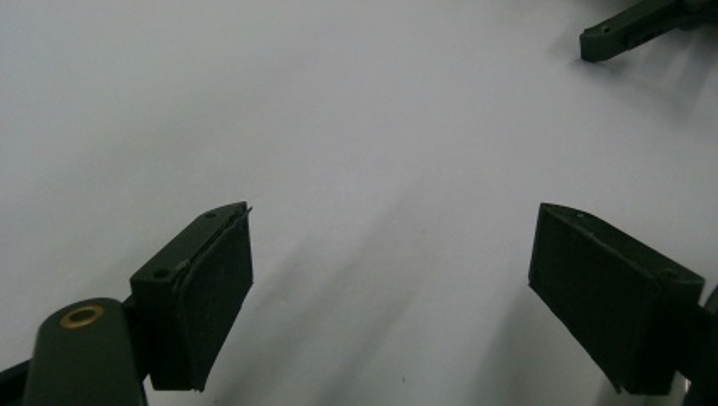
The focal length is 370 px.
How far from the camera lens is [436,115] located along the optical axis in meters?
0.171

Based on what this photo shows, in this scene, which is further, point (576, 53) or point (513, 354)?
point (576, 53)

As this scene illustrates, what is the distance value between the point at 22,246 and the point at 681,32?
359 millimetres

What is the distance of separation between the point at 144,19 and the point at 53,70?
0.044 m

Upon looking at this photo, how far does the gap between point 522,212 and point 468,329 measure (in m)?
0.057

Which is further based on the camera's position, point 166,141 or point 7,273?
point 166,141

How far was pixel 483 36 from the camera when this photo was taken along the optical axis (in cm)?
20.2

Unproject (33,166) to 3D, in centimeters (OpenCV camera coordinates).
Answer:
(-11.6, -1.3, 13.0)

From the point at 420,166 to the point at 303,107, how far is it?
5.7 cm

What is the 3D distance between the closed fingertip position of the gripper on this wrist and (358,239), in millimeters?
28

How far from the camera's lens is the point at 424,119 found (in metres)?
0.170

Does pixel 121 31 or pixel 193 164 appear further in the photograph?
pixel 121 31

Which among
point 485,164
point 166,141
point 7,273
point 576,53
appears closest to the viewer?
point 7,273

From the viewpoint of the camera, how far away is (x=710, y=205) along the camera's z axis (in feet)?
0.578

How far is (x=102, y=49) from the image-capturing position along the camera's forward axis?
0.156 m

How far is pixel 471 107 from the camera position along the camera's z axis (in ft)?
0.583

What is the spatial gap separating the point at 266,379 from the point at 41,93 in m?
0.139

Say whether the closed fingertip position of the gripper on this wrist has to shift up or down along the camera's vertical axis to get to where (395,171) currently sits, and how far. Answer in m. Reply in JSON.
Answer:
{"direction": "up", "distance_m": 0.021}

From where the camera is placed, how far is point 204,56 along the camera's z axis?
163 mm

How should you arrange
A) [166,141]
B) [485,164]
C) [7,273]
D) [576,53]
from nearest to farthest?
[7,273] < [166,141] < [485,164] < [576,53]

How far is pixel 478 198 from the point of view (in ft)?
0.512

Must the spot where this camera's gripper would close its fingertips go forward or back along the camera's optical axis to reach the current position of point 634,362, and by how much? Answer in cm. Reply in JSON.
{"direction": "back", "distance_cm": 4.7}

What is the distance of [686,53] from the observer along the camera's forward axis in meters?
0.226

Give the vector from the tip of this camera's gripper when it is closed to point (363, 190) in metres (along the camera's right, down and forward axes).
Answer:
(-0.008, -0.013, 0.035)

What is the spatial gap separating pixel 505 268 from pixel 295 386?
0.291 feet

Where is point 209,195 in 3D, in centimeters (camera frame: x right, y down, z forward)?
(-5.6, -0.3, 13.7)

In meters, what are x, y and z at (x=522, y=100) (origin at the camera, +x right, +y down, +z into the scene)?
(0.083, -0.052, 0.186)
